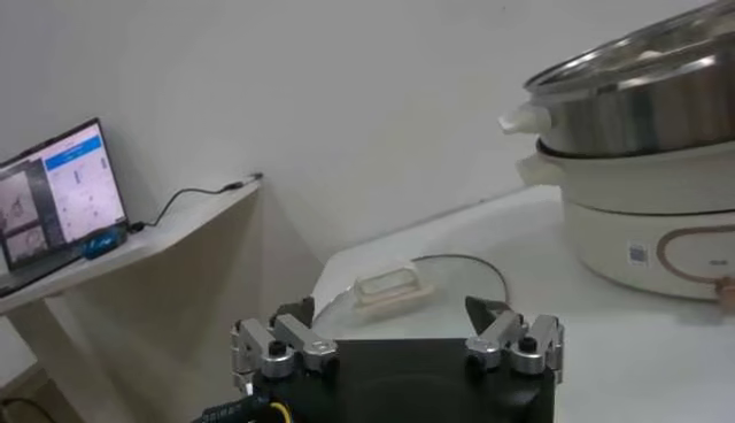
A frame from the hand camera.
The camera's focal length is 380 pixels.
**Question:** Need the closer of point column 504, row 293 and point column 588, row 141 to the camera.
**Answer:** point column 588, row 141

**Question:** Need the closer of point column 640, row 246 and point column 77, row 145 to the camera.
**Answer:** point column 640, row 246

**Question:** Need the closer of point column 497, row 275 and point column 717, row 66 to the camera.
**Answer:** point column 717, row 66

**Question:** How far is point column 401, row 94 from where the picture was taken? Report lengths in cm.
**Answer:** 71 cm

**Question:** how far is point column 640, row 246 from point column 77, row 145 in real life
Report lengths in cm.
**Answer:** 100 cm

